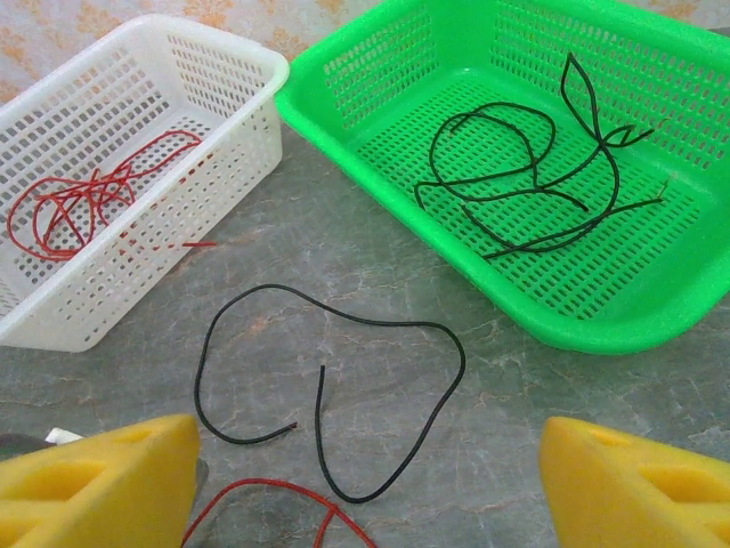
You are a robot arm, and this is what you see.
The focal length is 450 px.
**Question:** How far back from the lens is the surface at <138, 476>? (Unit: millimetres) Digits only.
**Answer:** 70

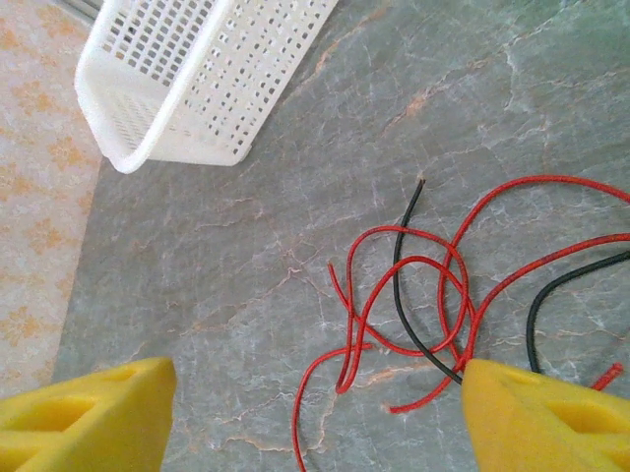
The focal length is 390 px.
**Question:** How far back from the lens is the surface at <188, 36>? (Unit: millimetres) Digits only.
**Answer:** 456

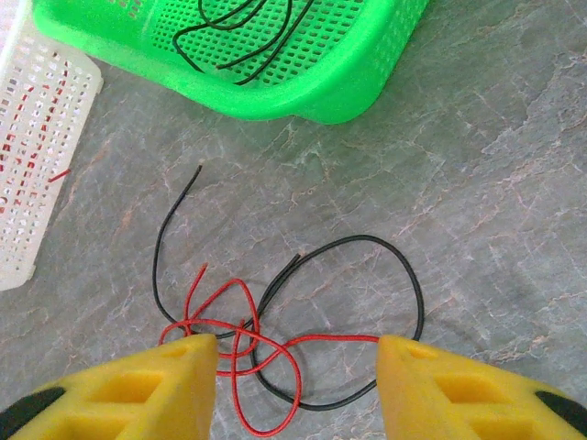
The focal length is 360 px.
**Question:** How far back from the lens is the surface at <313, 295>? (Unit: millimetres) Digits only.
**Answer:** 245

